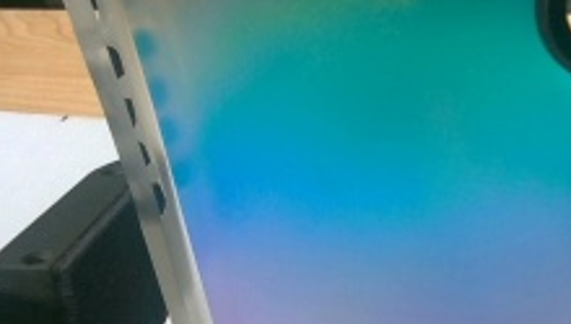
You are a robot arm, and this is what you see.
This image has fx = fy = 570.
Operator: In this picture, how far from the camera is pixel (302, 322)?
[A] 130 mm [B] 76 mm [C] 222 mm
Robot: B
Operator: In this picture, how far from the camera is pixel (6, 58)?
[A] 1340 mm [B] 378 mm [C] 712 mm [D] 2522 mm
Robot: B
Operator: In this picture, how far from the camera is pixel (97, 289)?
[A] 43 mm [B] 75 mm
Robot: B
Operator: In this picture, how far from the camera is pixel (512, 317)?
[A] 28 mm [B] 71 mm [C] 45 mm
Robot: B
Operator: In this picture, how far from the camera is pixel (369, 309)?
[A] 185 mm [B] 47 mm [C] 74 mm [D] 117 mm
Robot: C
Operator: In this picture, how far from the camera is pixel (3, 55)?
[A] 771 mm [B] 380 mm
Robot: B
